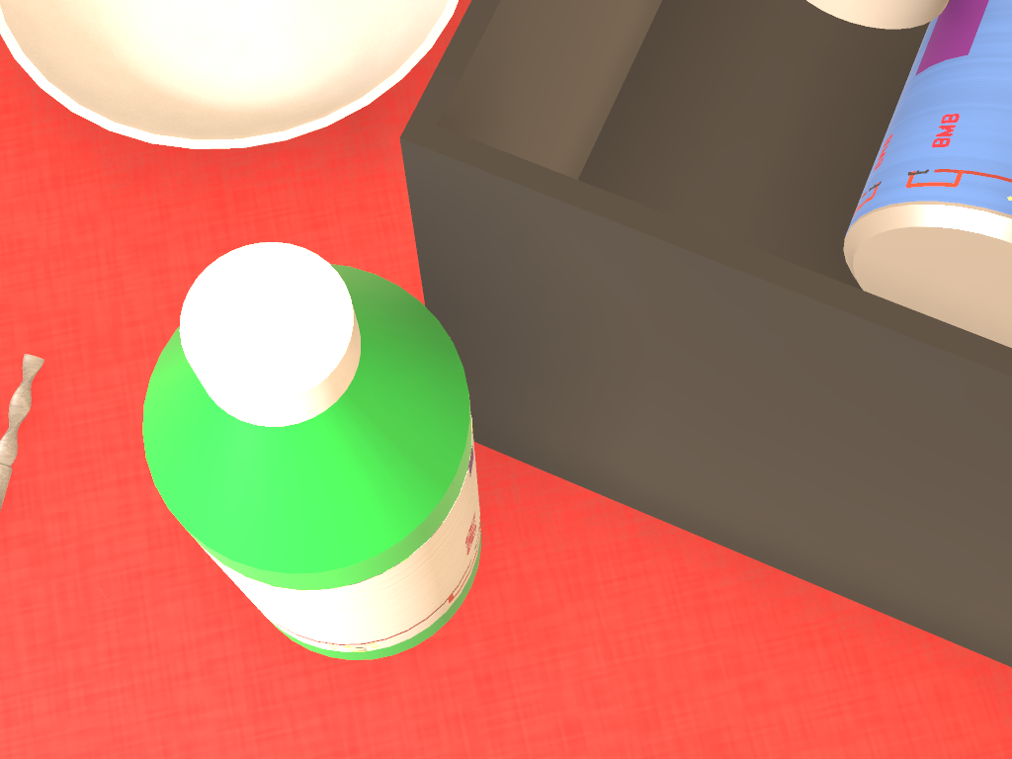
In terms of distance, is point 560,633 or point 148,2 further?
point 148,2

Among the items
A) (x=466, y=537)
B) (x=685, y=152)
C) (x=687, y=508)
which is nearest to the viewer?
(x=466, y=537)

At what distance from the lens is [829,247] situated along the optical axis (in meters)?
0.426

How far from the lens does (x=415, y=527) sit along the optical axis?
0.284 m

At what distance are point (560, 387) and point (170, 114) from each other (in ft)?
0.563

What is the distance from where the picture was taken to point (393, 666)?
1.273 feet

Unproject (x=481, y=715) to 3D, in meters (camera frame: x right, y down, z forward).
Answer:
(-0.007, 0.091, 0.384)

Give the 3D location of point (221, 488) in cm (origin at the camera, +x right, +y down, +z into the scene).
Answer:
(-5.4, 2.1, 27.1)

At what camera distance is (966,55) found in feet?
1.233

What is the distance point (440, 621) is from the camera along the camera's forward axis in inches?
15.07

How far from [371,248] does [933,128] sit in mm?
166

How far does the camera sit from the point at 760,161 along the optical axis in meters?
0.436

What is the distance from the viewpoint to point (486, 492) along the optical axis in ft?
1.327

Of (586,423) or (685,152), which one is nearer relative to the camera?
(586,423)

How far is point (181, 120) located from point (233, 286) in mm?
200

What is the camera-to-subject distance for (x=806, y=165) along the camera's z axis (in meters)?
0.436

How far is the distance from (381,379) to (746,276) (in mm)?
71
